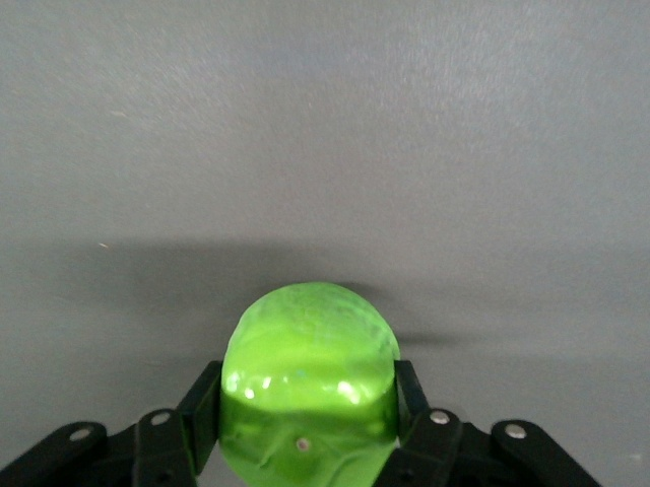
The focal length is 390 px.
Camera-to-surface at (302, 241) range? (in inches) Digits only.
7.2
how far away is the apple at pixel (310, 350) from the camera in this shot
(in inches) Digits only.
4.7
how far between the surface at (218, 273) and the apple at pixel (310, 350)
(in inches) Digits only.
3.4
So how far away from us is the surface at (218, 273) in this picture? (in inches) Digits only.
7.4
